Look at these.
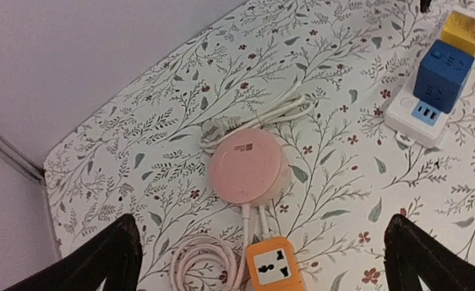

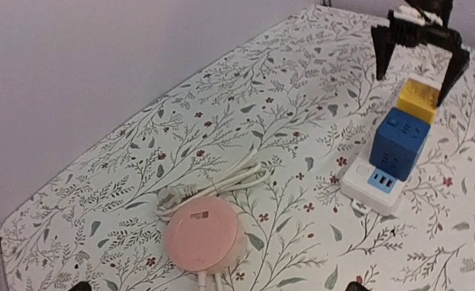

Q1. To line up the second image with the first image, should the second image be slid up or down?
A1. up

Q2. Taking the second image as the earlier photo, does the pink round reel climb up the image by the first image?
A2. yes

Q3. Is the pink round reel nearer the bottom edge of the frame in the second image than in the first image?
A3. yes

